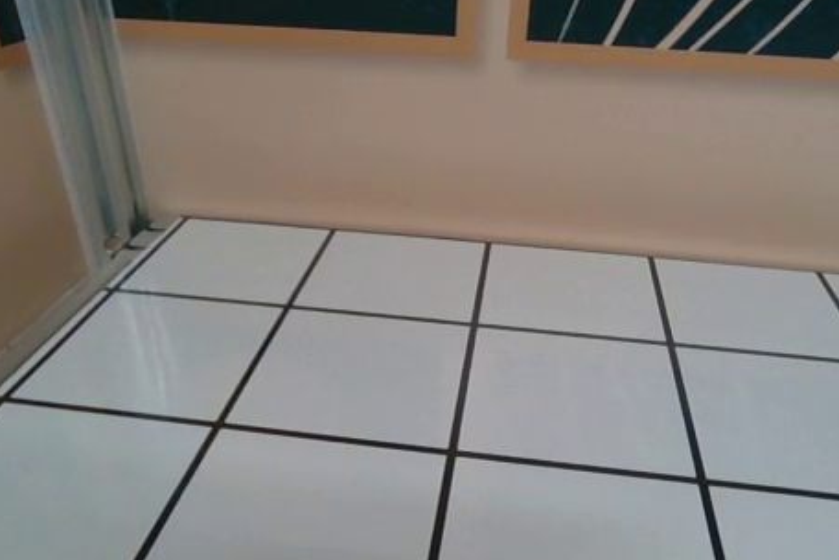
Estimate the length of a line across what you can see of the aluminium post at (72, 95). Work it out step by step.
Actual span ≈ 5.2 cm
Edge pixels: (42, 103), (122, 82)
Apparent span = √((122 - 42)² + (103 - 82)²) = 83 px
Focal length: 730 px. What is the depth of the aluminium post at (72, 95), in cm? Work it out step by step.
Depth = focal length · actual span / apparent span = 730 · 5.2 / 83 = 45.7 cm
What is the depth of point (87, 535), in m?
0.256
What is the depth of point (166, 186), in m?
0.507
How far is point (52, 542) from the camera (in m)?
0.254
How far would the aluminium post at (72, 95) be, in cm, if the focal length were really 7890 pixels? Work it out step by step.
Depth = focal length · actual span / apparent span = 7890 · 5.2 / 83 = 494.3 cm
